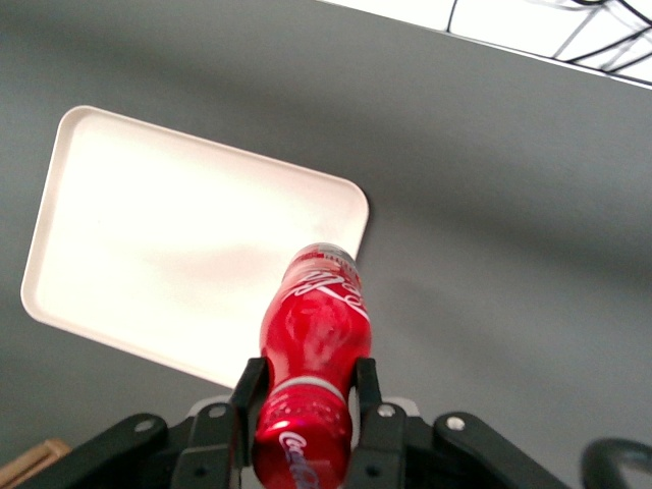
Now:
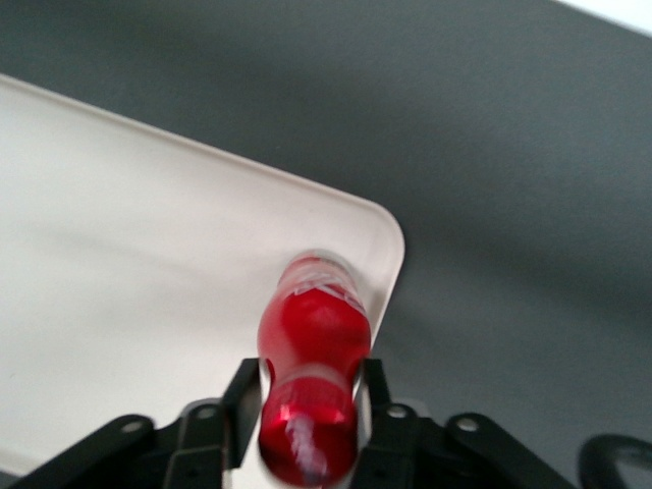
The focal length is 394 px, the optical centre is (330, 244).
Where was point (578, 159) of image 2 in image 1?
[483, 143]
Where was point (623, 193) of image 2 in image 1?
[517, 164]
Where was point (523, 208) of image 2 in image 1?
[446, 178]
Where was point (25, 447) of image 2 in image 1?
[137, 342]
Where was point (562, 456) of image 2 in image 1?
[483, 349]
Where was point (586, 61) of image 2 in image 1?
[485, 76]
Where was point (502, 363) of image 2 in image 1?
[437, 284]
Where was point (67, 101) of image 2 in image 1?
[153, 127]
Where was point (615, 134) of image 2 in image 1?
[509, 125]
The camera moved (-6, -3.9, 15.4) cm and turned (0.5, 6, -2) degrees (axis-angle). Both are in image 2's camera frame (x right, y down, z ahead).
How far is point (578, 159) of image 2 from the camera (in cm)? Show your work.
In image 1: (483, 143)
Lens distortion: small
Corrected for the turn = (483, 143) rotated by (-0.5, -6, 2) degrees = (440, 155)
Shift in x = 440 - 578 = -138 px
Pixels from centre = 440 - 330 = 110 px
Depth = (focal length · move right - pixels from centre · move ahead) / shift = (394 · (-6) - 110 · 15.4) / (-138) = (-2364 - 1694) / (-138) = -4058 / (-138) = 29.4 cm
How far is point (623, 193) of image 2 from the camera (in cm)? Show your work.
In image 1: (517, 164)
Lens distortion: small
Corrected for the turn = (517, 164) rotated by (-0.5, -6, 2) degrees = (471, 176)
Shift in x = 471 - 623 = -152 px
Pixels from centre = 471 - 330 = 141 px
Depth = (focal length · move right - pixels from centre · move ahead) / shift = (394 · (-6) - 141 · 15.4) / (-152) = (-2364 - 2171.4) / (-152) = -4535.4 / (-152) = 29.8 cm
